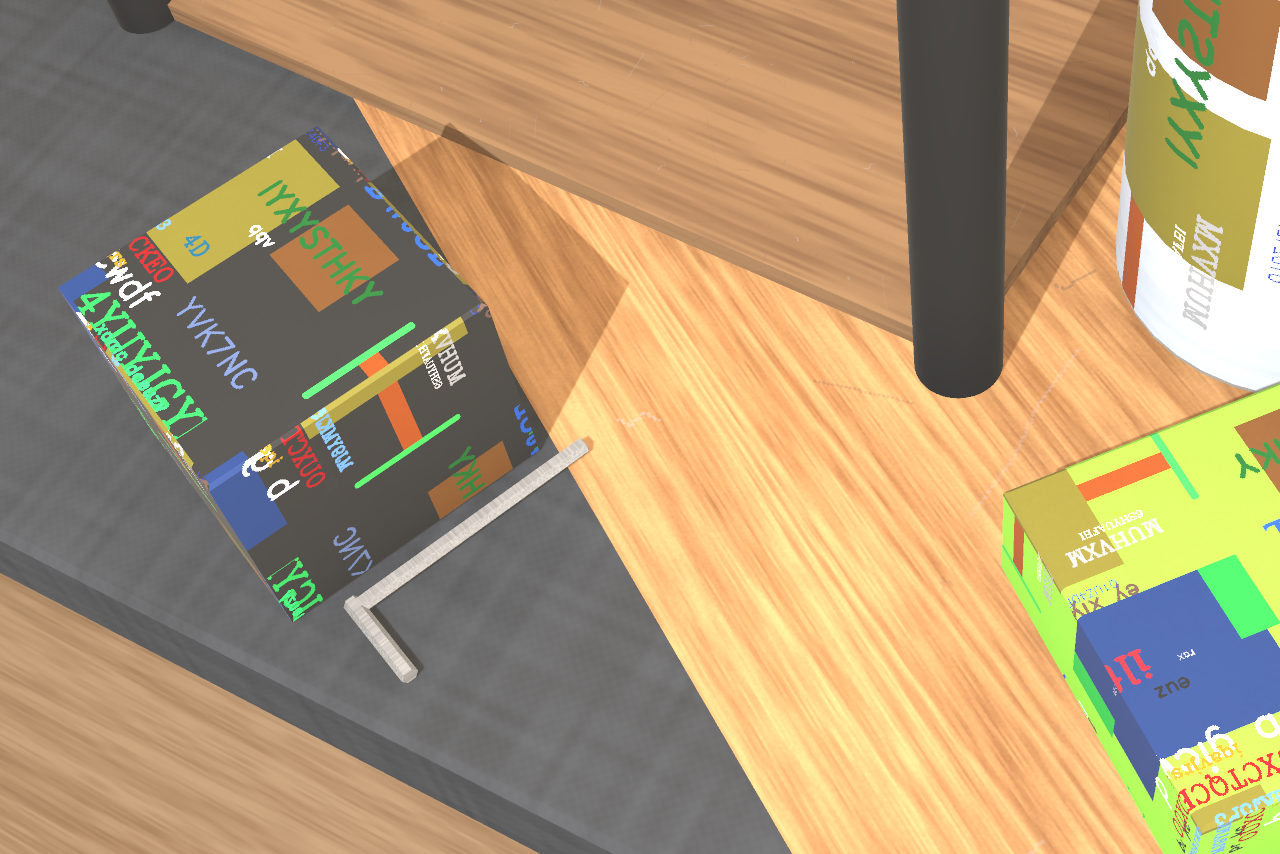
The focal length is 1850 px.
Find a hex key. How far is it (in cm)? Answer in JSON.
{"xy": [441, 549], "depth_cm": 37.6}
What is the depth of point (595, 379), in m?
0.398
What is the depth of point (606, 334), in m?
0.404
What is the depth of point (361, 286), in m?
0.354
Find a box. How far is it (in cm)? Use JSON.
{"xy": [308, 367], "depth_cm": 34.5}
